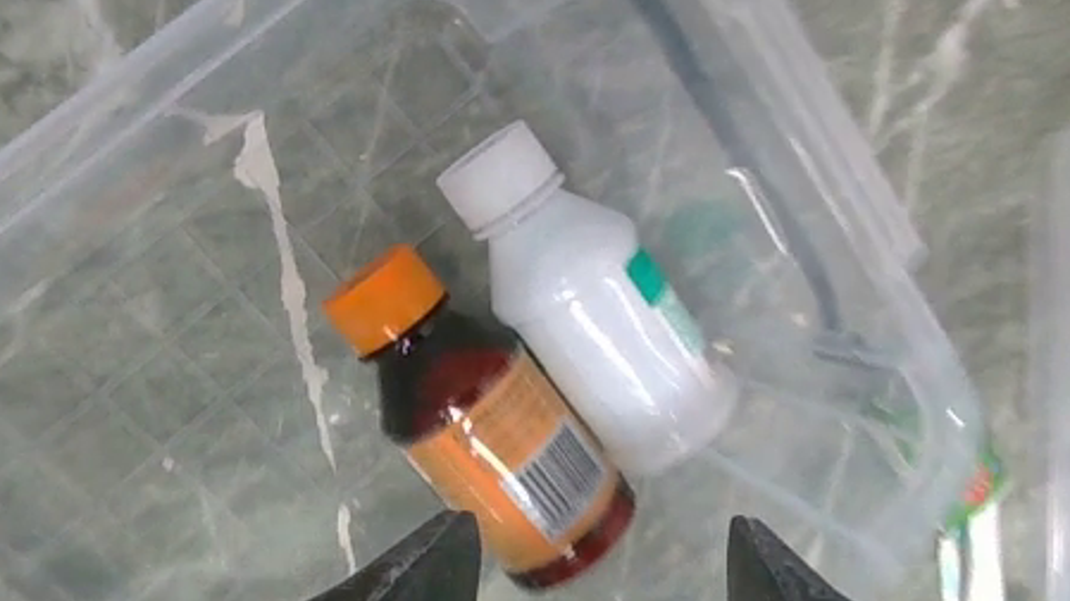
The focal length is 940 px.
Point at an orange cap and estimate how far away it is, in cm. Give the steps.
Location: (394, 289)
Endpoints: (341, 333), (427, 268)
Span in pixels = sqrt((427 - 341)^2 + (333 - 268)^2) = 108 px
Actual span ≈ 2.7 cm
Depth = focal length * actual span / span in pixels = 940 * 2.7 / 108 = 23.5 cm
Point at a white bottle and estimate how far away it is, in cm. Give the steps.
Location: (580, 289)
Endpoints: (471, 153), (705, 442)
Span in pixels = sqrt((705 - 471)^2 + (442 - 153)^2) = 372 px
Actual span ≈ 10.0 cm
Depth = focal length * actual span / span in pixels = 940 * 10.0 / 372 = 25.3 cm
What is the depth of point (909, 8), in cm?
31.6
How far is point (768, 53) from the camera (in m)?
0.17
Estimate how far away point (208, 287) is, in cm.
25.2
